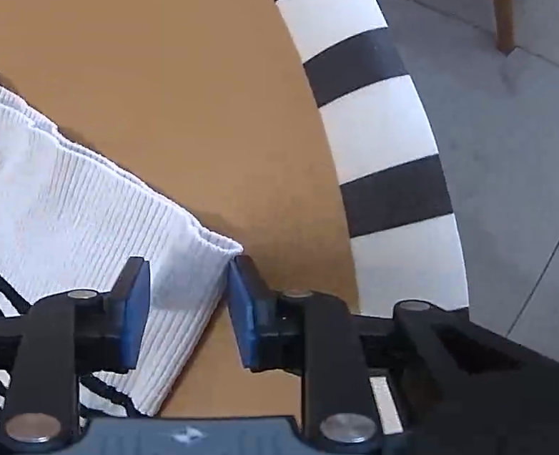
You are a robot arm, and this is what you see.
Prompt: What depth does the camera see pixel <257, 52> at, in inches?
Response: 7.2 inches

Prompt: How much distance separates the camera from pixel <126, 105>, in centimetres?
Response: 20.2 centimetres

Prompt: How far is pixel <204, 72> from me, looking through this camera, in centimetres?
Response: 19.0 centimetres

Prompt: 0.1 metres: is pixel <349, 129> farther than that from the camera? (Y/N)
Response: Y

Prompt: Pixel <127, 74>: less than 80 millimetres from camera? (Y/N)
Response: N

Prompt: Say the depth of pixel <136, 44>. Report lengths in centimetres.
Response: 20.3 centimetres

